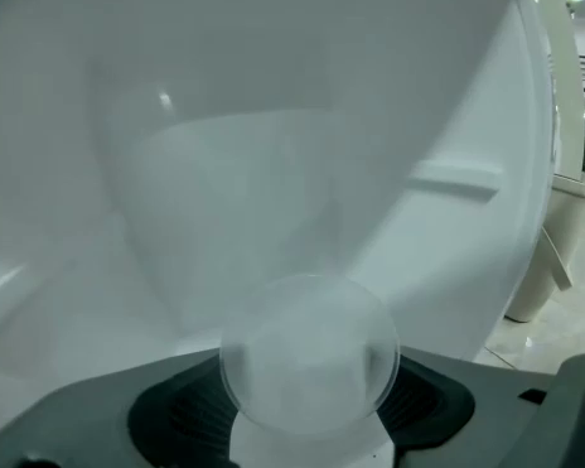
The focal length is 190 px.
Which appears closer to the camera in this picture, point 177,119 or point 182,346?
point 177,119

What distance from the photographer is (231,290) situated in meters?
0.167

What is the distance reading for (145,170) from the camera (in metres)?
0.117

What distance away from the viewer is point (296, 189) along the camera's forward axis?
0.540 ft

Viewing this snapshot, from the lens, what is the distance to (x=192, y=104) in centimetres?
11.5

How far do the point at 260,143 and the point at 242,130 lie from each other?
0.016 metres

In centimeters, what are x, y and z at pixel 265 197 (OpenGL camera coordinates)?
(-2.2, 3.0, -15.7)

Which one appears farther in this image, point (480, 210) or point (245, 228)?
point (480, 210)

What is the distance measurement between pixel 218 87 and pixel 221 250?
12.4cm

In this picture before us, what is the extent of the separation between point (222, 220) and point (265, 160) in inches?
2.27

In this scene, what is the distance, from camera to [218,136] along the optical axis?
0.424ft

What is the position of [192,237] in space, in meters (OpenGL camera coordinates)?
(-0.080, -0.002, -0.143)

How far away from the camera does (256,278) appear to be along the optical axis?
0.174 metres

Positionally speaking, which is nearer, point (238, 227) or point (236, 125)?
point (236, 125)

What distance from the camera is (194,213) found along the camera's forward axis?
0.140 metres

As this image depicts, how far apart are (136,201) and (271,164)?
10.6cm

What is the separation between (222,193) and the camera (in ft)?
0.471
